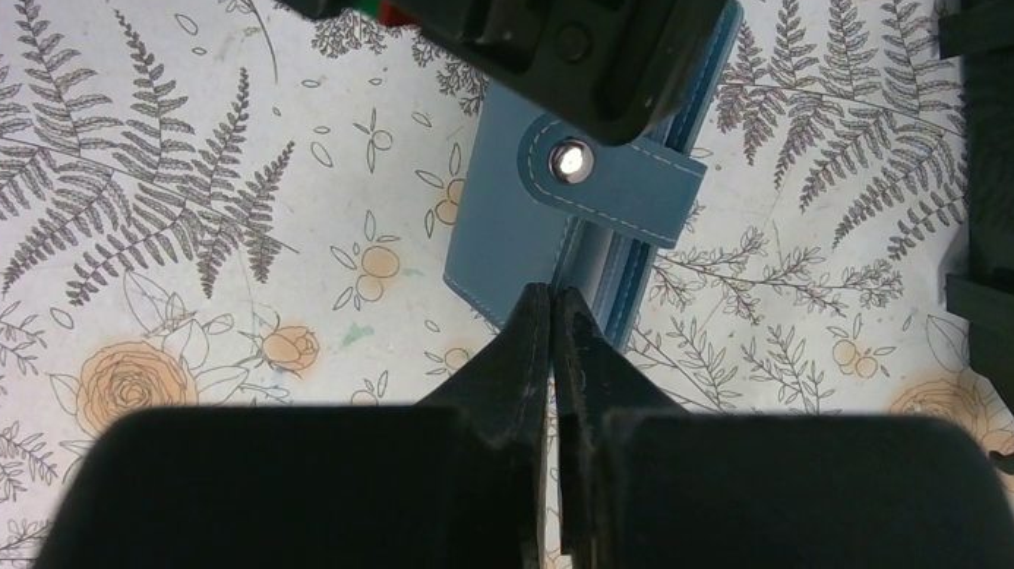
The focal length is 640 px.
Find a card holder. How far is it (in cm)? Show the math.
Position in the image: (549, 231)
Opposite edges: (479, 131), (700, 184)
Size in the image = √((700 − 479)² + (184 − 131)²) = 227 px
Real size ≈ 5.8 cm
Depth = focal length × real size / size in the image = 640 × 5.8 / 227 = 16.4 cm
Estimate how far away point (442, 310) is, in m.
0.221
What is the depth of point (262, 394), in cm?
22.1
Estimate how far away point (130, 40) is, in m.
0.204
